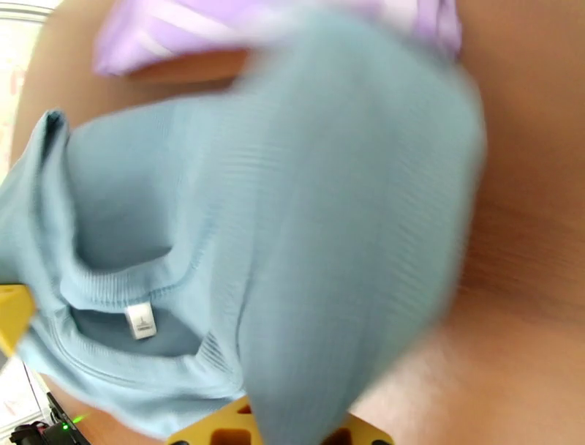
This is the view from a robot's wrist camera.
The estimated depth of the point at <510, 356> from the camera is 0.098 m.
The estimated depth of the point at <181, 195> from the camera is 0.117 m.
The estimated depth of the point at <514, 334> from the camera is 0.097 m.
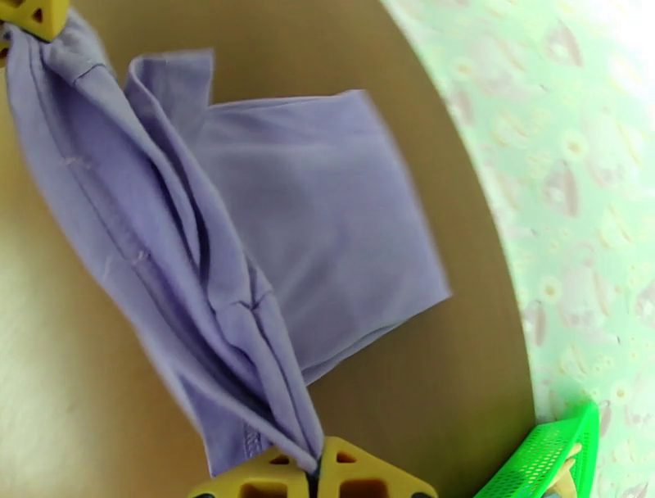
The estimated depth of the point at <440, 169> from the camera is 0.343 m.
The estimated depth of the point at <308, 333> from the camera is 0.241 m.
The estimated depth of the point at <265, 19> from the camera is 0.266 m.
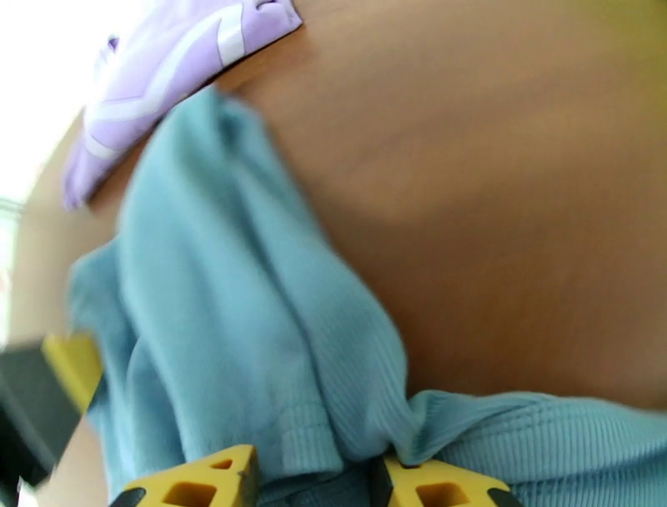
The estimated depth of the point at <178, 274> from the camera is 0.112 m.
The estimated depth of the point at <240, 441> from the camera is 0.091 m.
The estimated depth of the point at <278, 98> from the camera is 0.140 m.
